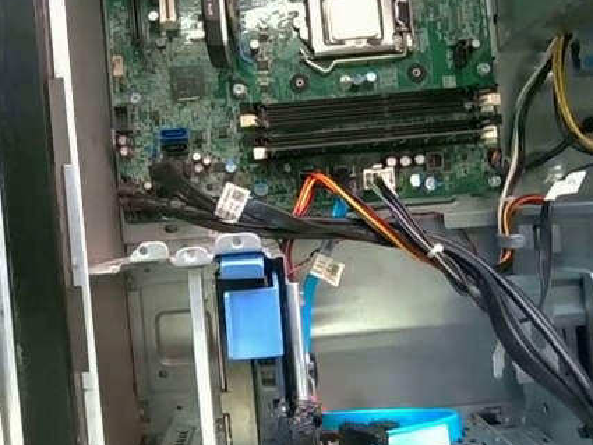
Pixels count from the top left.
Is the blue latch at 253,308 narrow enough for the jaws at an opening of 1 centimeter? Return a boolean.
false
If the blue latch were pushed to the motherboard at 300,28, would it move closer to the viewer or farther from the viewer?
farther
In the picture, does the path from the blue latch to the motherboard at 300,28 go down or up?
up
